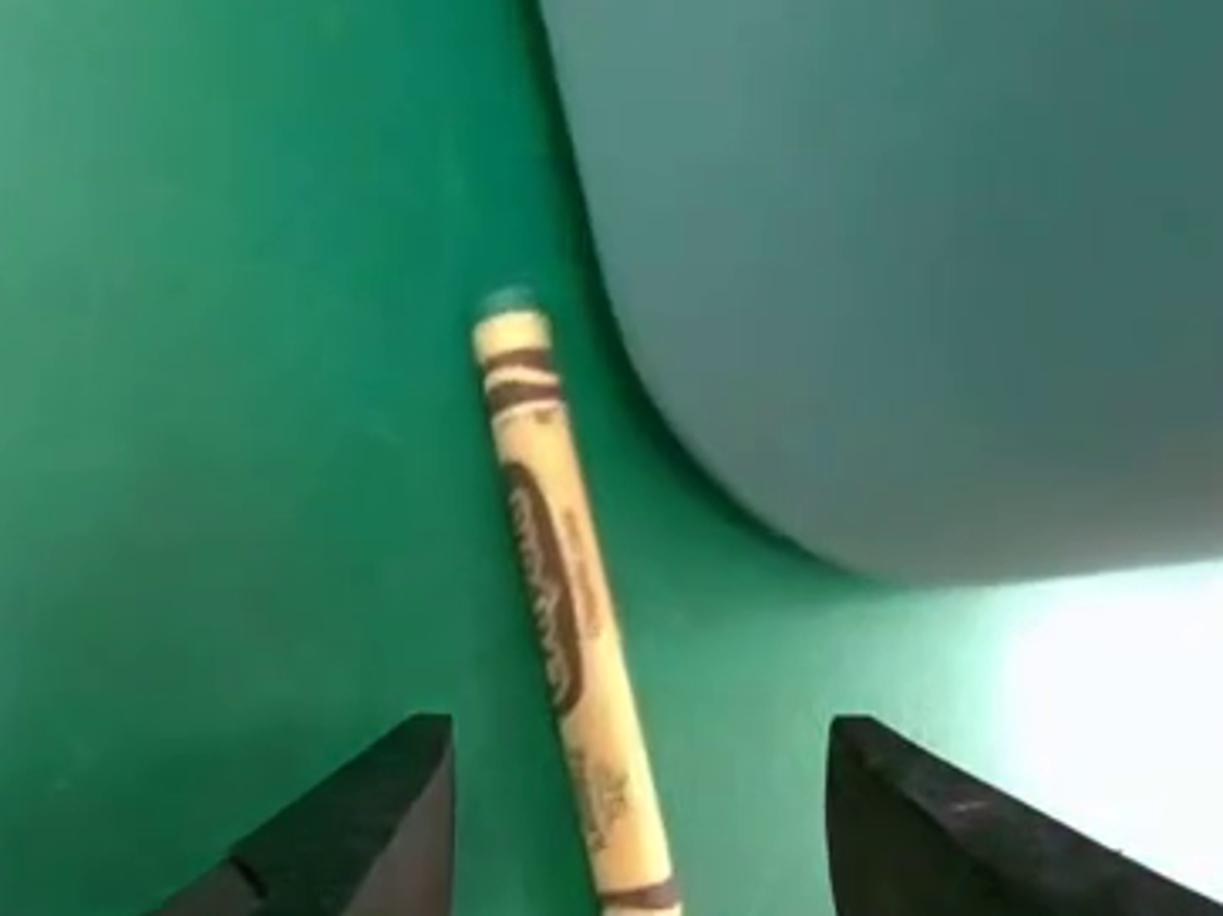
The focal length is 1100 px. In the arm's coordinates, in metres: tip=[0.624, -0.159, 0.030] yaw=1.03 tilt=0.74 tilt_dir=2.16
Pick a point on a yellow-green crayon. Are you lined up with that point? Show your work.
Yellow-green crayon: at (584, 681)
Spot straight below the gripper: (631, 791)
Gap right in the image: about -0.006 m
Gap up in the image: about 0.012 m
Image right, in the arm's axes = (cos(yaw), sin(yaw)) = (cos(1.03), sin(1.03)) = (0.515, 0.857)
Image up, in the arm's axes = (-sin(yaw), cos(yaw)) = (-0.857, 0.515)
Move = gap right * image right + gap up * image up = -0.006 * (0.515, 0.857) + 0.012 * (-0.857, 0.515) = (-0.013, 0.001) m
Goal = tip + move = (0.624, -0.159) + (-0.013, 0.001) = (0.611, -0.158) m
Length of the move = sqrt((-0.013)^2 + 0.001^2) = 0.013 m
Lined up (within 0.02 m)? 0.013 < 0.02, so yes
